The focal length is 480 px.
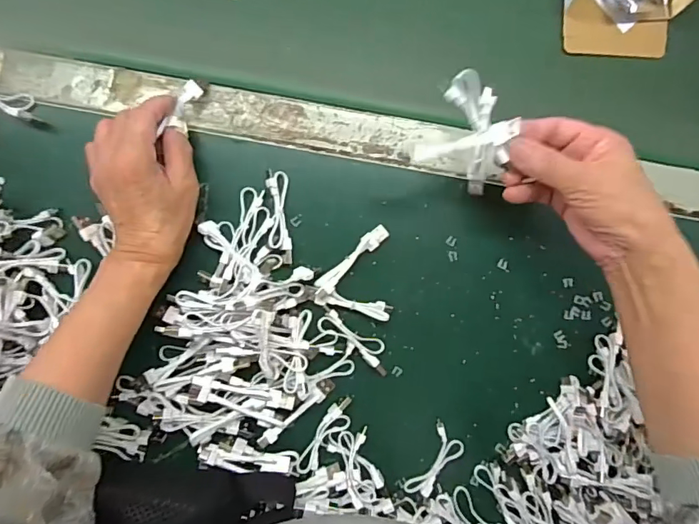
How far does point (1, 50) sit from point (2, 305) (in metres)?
0.219

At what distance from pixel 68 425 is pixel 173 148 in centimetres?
21.2

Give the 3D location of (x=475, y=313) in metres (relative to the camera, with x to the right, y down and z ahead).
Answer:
(0.111, 0.045, 0.422)

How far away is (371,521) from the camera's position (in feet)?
1.172

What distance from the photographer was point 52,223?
0.401 m

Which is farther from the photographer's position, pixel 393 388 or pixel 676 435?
pixel 393 388

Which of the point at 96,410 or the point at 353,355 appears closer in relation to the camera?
the point at 96,410

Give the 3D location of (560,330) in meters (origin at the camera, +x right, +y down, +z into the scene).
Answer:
(0.187, 0.061, 0.424)

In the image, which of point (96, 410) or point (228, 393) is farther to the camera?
point (228, 393)

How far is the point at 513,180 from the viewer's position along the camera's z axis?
35.4 cm

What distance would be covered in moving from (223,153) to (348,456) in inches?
11.20

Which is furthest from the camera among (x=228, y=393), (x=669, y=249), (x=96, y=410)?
(x=228, y=393)

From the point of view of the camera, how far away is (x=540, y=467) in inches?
16.29

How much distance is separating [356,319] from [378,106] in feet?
0.637

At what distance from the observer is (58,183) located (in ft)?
1.318

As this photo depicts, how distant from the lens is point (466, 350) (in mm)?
423

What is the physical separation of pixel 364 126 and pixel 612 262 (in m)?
0.225

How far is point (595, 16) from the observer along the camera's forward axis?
42.4 cm

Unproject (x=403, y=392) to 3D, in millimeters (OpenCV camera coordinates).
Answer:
(47, 116, 423)

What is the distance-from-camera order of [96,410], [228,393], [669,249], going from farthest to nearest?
[228,393]
[96,410]
[669,249]

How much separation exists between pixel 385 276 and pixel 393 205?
6.2 cm

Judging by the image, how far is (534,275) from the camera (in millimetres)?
420

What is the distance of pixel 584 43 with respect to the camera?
1.391 ft
